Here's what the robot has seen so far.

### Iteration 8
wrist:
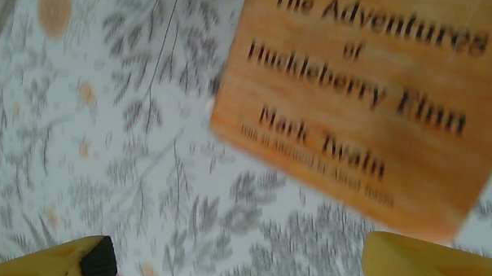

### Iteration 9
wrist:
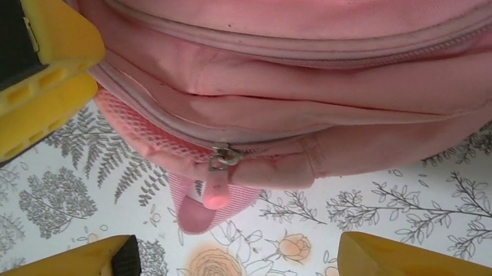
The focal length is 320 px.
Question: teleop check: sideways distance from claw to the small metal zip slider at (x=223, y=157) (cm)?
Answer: Left 0.6 centimetres.

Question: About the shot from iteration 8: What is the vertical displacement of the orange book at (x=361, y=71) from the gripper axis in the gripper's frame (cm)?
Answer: Up 4.3 centimetres.

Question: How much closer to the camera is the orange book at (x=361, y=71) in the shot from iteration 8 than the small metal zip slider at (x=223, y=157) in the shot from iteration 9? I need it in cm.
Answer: 4.4 centimetres.

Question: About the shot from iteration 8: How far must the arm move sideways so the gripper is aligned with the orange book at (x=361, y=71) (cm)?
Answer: Right 4.3 centimetres.

